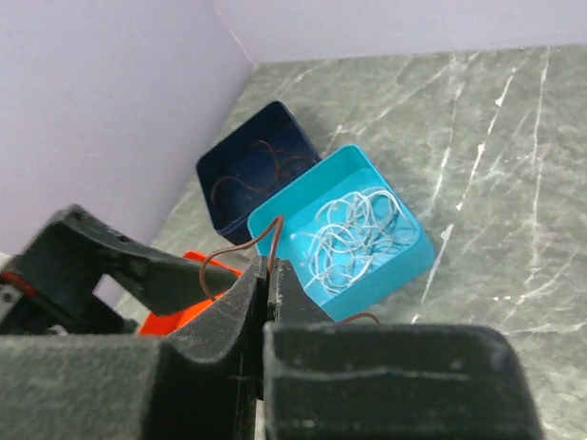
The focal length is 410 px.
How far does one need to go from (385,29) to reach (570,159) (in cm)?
33.5

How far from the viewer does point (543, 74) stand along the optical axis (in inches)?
20.05

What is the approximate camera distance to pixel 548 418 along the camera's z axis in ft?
1.150

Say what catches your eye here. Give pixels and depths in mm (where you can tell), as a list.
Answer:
- teal box (372,272)
- dark blue box (230,196): 701 mm

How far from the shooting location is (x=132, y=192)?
0.732 m

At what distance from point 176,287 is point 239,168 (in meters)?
0.467

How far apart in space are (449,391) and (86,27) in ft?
2.463

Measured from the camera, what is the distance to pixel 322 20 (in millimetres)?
678

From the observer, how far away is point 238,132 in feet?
2.257

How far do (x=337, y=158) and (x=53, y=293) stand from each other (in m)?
0.392

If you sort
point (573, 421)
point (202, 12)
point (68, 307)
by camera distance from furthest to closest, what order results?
point (202, 12)
point (573, 421)
point (68, 307)

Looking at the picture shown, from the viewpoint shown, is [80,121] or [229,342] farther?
[80,121]

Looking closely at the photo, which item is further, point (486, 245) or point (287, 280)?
point (486, 245)

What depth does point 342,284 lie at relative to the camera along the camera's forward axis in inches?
20.01

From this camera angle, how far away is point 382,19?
2.027ft

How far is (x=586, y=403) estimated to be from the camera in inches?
13.49

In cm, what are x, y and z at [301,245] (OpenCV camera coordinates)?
(1.0, 3.5, 57.3)

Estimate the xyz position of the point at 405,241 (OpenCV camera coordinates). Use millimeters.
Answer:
(134, 25, 493)
